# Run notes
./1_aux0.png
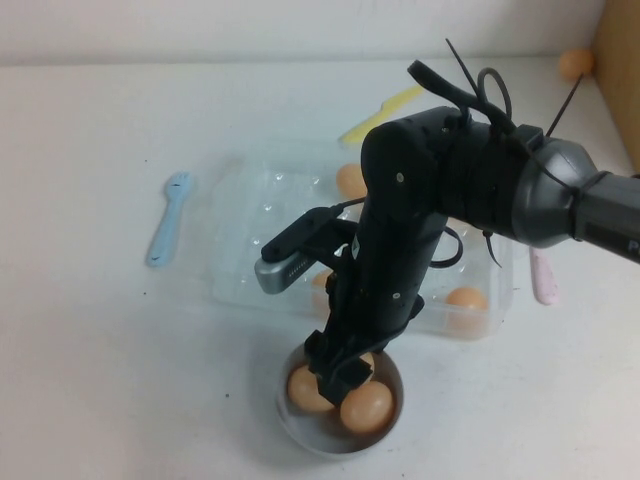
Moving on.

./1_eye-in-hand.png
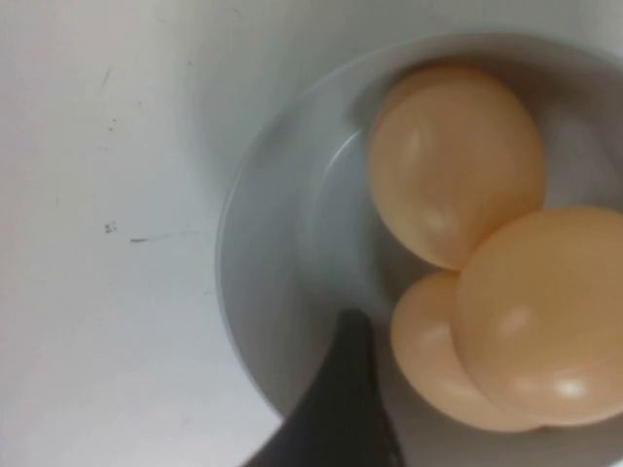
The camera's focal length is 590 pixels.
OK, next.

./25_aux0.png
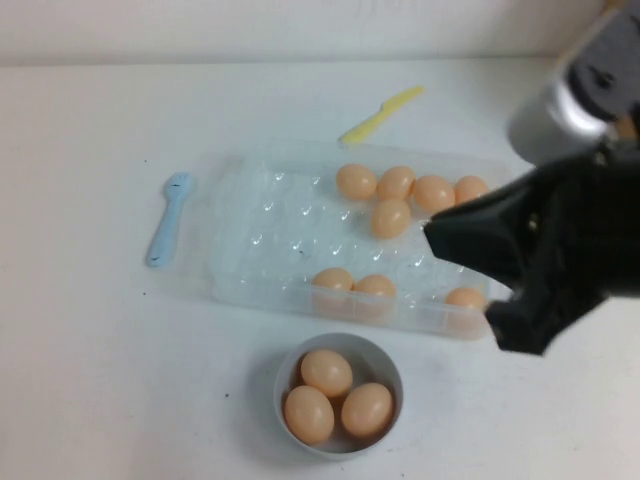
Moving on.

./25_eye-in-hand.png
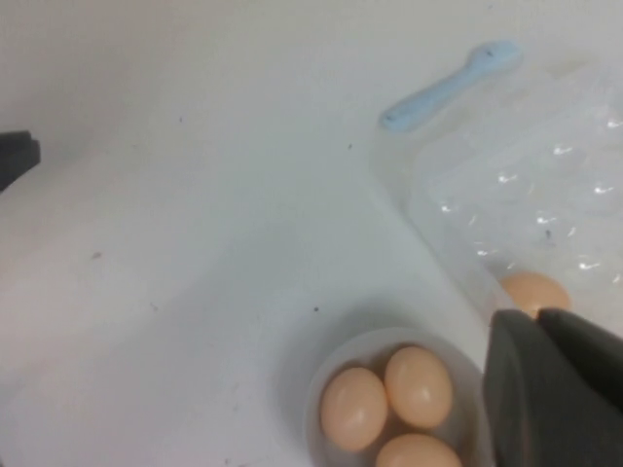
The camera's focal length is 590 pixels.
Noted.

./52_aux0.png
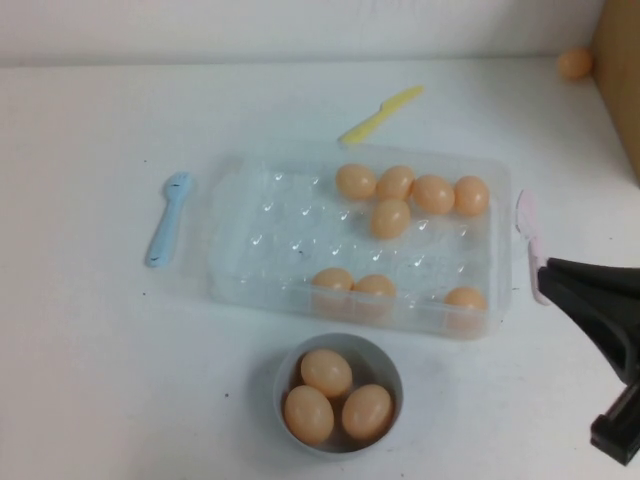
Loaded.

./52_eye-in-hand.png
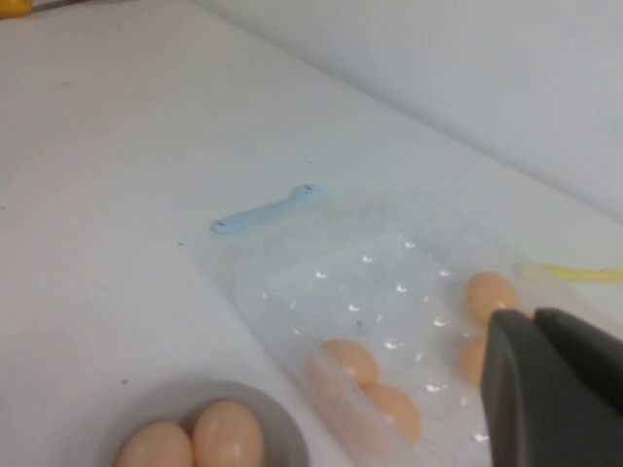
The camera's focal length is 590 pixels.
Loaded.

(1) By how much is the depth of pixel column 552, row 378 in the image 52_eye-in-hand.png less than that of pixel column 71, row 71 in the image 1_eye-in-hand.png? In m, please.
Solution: 0.116 m
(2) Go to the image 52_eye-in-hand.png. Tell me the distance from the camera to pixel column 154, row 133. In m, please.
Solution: 0.720 m
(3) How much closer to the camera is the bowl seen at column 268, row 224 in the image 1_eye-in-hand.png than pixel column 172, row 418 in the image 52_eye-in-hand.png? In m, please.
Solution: 0.200 m
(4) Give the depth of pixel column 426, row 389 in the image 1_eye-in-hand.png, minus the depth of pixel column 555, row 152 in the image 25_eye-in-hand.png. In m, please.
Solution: -0.359 m
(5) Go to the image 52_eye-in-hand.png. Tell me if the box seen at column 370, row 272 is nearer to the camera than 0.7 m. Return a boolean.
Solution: true
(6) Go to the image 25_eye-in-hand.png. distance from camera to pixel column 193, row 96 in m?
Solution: 0.613 m
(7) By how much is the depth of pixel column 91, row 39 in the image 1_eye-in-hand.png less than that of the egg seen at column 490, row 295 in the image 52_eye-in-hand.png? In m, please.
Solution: 0.268 m
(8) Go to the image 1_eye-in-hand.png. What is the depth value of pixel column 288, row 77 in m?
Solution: 0.186 m
